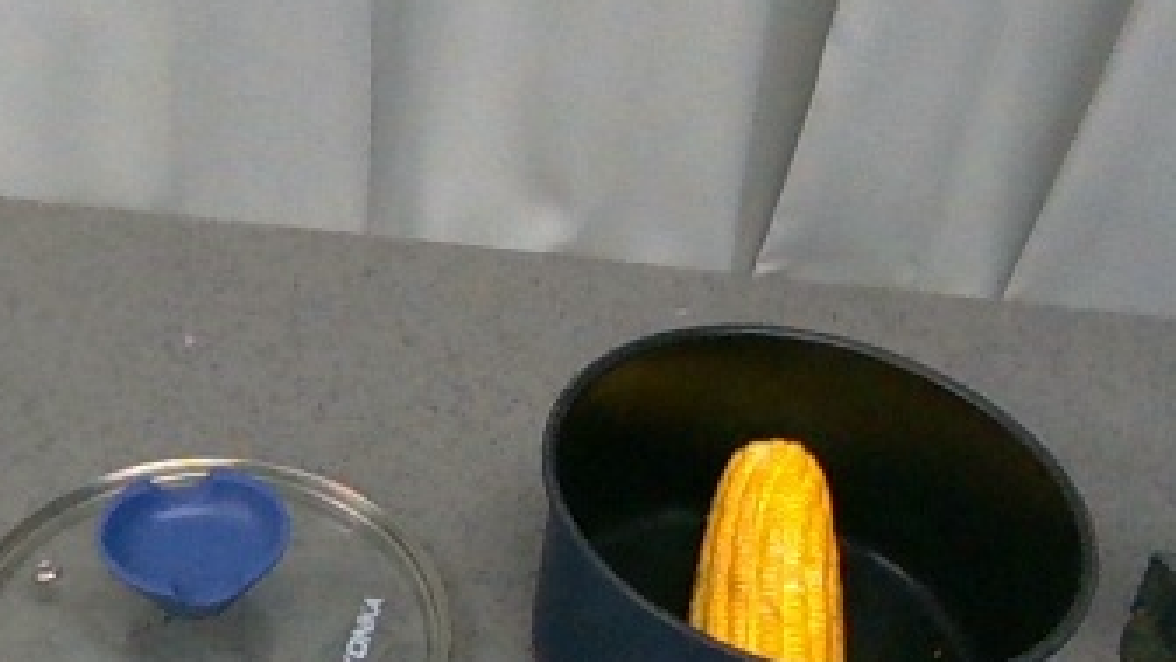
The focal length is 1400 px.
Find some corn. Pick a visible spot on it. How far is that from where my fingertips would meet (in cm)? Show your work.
Where the fingertips would meet: at (545, 595), depth ≈ 10.2 cm
Corn: at (768, 583), depth ≈ 42.6 cm
Ahead = object depth - fingertip depth = 42.6 - 10.2 = 32.4 cm
Right of the fingertips ≈ 10.1 cm
Down from the fingertips ≈ 5.5 cm
Distance = sqrt(ahead^2 + right^2 + down^2) = sqrt(32.4^2 + 10.1^2 + 5.5^2) = 34.4 cm
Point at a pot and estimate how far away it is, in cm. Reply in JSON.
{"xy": [971, 562], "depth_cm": 48.7}
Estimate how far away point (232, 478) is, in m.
0.472
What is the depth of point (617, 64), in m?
0.654
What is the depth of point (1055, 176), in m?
0.668
